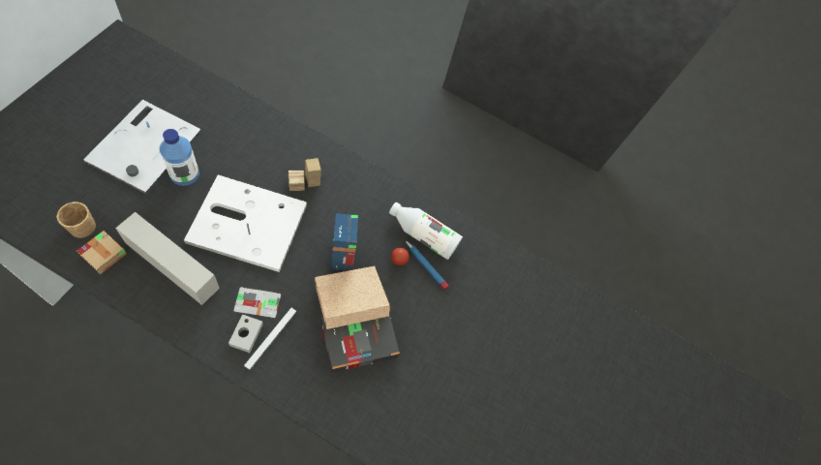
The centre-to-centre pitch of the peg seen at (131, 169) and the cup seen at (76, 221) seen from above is 6.2 inches.
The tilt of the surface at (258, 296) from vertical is 90 deg.
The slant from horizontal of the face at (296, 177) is 1 deg.
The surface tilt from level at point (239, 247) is 0 deg.
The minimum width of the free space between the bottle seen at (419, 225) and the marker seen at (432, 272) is 0.6 inches.
